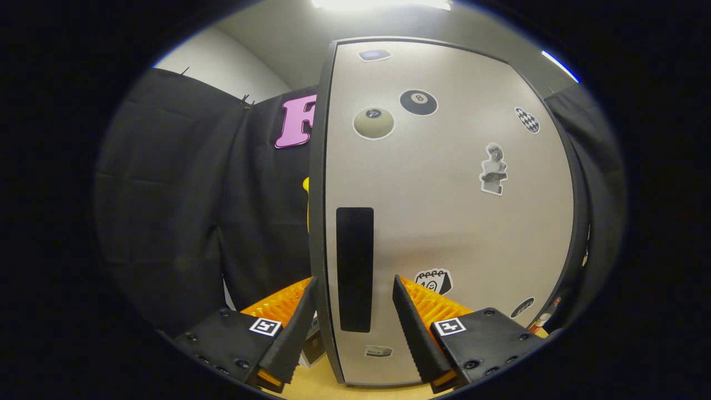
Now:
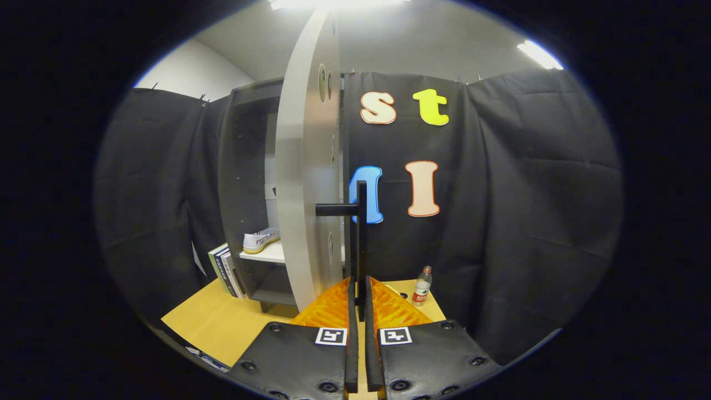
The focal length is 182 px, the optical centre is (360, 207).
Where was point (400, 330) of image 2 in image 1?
on the gripper
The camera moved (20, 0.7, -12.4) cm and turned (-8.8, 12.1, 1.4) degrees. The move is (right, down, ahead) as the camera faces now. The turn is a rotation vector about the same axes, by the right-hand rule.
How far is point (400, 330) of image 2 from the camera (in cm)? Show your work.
Same point in image 1: it moves with the camera, so can't triangulate
Estimated depth ~ 6.2 cm
